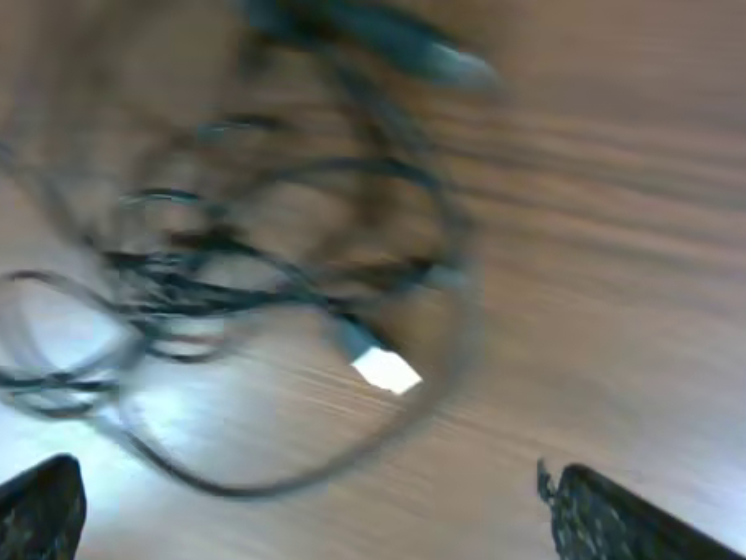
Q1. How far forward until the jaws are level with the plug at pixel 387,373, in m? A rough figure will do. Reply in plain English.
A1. Depth-wise, along the approach, the plug at pixel 387,373 lies in front of the fingers by 0.10 m.

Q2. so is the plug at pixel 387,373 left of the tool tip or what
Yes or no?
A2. no

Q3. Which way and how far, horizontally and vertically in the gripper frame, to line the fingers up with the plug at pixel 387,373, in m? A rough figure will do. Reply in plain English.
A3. The sideways and vertical offset from the gripper's axis to the plug at pixel 387,373 is 0.02 m to the right and 0.04 m down.

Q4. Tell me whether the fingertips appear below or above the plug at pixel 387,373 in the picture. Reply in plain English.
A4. In the picture, the fingertips are below the plug at pixel 387,373.

